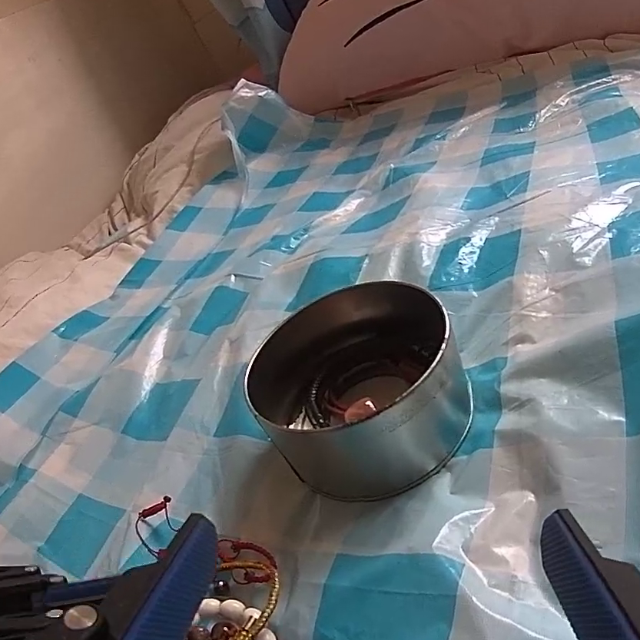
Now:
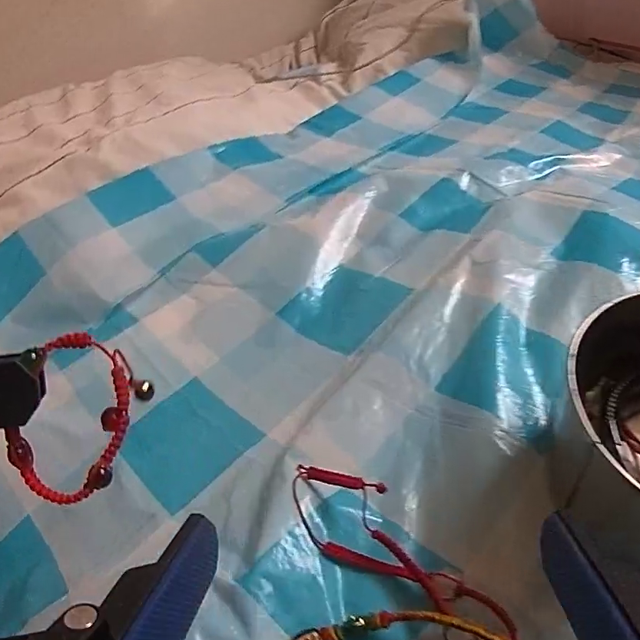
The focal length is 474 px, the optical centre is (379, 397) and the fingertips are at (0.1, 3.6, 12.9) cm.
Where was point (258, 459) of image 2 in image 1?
[122, 525]
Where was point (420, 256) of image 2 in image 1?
[204, 353]
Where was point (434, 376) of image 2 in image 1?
[211, 429]
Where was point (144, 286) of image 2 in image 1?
[34, 447]
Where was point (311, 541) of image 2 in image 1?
[149, 553]
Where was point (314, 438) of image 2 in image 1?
[145, 495]
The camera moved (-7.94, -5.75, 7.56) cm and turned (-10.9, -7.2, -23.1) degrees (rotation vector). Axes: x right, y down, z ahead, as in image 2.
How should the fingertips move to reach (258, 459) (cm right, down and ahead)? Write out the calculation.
Same point in image 1: (122, 525)
Lens distortion: large, but it has little effect on this depth
With the camera's turn undone = (122, 525) rotated by (10.9, 7.2, 23.1) degrees = (186, 339)
Parallax in y = 339 − 459 = -120 px
Pixels from centre = 339 − 397 = -58 px
Depth = (focal length × move down − pixels from centre × move ahead) / parallax = (474 × (-5.75) − (-58) × 7.56) / (-120) = (-2725.5 − (-438.48)) / (-120) = -2287.02 / (-120) = 19.1 cm
Right of the camera ≈ -5.0 cm
Down from the camera ≈ 2.6 cm
From the fingertips = (right, down, depth) − fingertips = (-5.0, 2.6, 19.1) − (0.1, 3.6, 12.9) = (-5.1, -1.0, 6.2) cm
Would closing now pinch that exact spot? no
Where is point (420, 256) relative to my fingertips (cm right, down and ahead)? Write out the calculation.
Same point in image 1: (204, 353)
Lens distortion: too large to triangulate
Depth by eye ≈ 26.8 cm
Right of the camera ≈ 2.4 cm
Down from the camera ≈ -8.2 cm
From the fingertips = (right, down, depth) − fingertips = (2.4, -8.2, 26.8) − (0.1, 3.6, 12.9) = (2.3, -11.8, 13.9) cm
Would closing now pinch that exact spot? no
